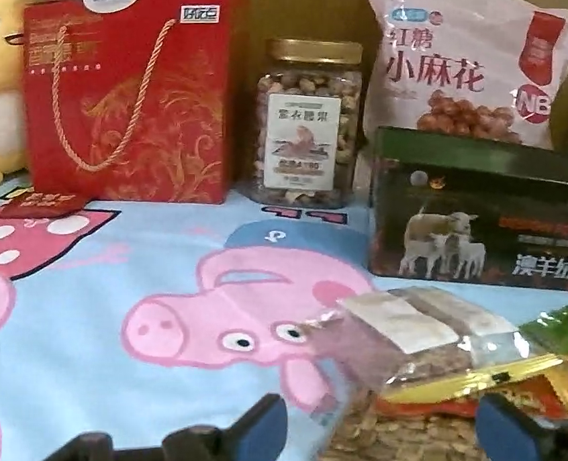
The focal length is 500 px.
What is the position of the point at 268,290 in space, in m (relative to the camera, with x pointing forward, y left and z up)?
(0.312, 0.010, -0.037)

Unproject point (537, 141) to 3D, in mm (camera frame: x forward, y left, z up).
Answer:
(437, -241, 92)

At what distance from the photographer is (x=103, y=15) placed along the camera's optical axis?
0.39 metres

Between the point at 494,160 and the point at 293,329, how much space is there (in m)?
0.24

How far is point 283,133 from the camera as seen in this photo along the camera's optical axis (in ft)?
1.40

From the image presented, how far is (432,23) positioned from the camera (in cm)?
43.5

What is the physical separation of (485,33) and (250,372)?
1.283ft

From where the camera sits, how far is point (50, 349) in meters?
0.25

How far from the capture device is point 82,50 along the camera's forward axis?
1.309 feet

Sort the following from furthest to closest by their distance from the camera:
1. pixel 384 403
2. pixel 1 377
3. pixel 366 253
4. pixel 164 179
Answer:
pixel 164 179
pixel 366 253
pixel 1 377
pixel 384 403

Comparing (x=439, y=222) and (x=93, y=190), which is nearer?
(x=439, y=222)

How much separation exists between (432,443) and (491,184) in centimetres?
18.1

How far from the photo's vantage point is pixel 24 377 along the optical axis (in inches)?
9.01

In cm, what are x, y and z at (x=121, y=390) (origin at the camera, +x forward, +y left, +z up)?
(22.7, 8.2, -7.4)

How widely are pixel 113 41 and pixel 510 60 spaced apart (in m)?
0.37

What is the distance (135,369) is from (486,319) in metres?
0.17

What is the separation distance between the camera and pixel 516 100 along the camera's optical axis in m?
0.43

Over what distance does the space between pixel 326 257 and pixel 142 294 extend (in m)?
0.13

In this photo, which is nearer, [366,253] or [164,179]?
[366,253]

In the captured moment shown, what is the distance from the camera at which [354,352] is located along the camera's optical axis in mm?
225

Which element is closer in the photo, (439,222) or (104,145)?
(439,222)

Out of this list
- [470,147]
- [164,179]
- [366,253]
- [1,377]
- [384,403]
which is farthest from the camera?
[164,179]

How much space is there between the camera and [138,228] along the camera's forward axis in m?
0.39
